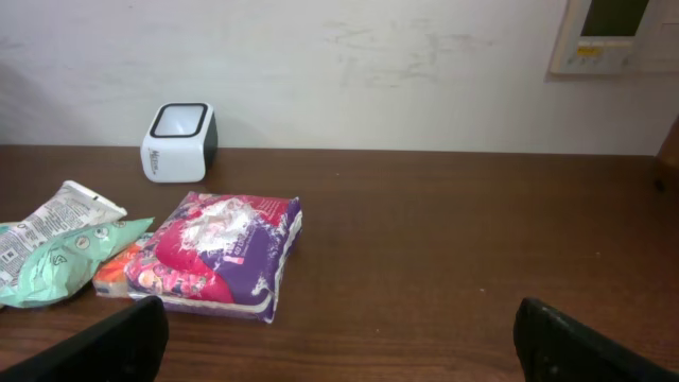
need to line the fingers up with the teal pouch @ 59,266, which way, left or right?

Left

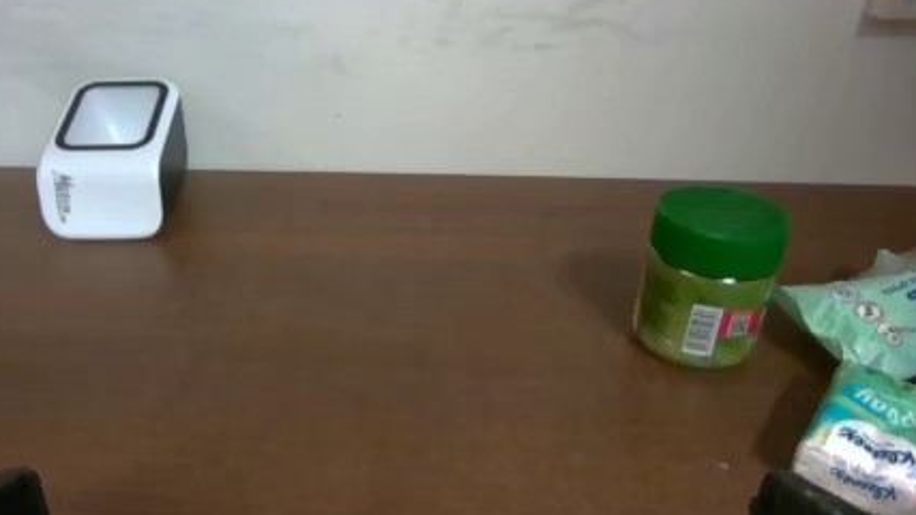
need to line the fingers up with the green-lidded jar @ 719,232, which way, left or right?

Right

